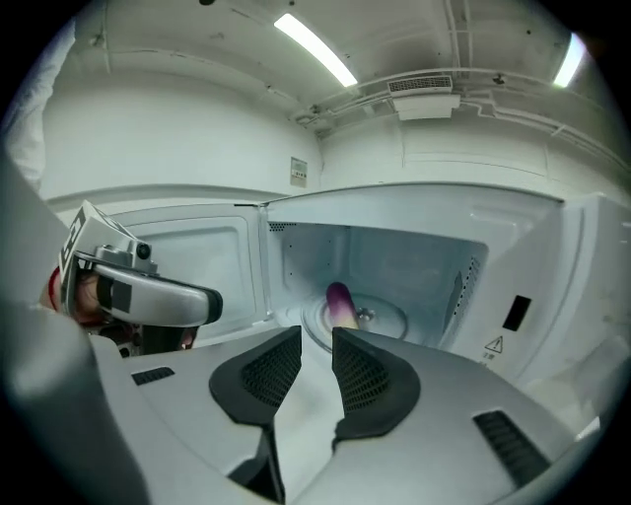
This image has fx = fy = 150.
What distance is the point at (236, 180) from the camera at? A rough figure will do. About 73 inches from the camera.
From where this photo was taken, how far away is the turntable at pixel (386, 323)? A rough figure will do. 10 inches, roughly.
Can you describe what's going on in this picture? A gripper with black fingertips points toward an open white microwave, which has a purple and pale eggplant-like item on its glass plate. On the left, a hand is near another silver gripper device in front of the open door. The surrounding room has white walls, with bright strip lights and pipes overhead.
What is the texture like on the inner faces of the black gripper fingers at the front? They are covered in a fine, grid-like texture.
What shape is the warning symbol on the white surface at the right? A triangle
